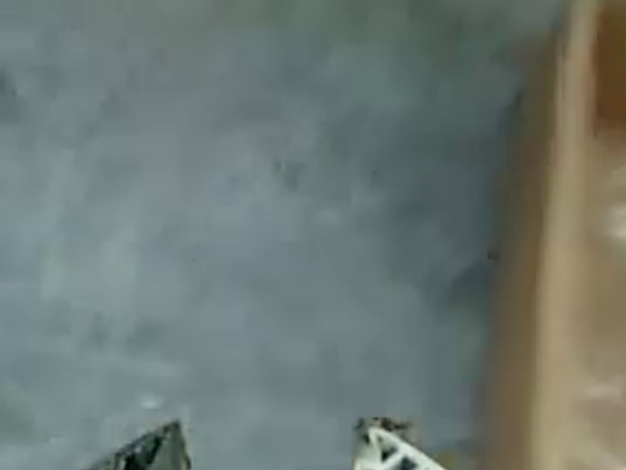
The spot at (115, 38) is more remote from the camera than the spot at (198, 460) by 56 mm.
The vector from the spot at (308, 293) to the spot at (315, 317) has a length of 7 mm.
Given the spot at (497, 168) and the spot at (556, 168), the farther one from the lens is the spot at (497, 168).
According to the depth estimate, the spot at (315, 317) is 234 mm from the camera.
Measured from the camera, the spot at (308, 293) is 238 mm away.
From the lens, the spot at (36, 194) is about 237 mm away.
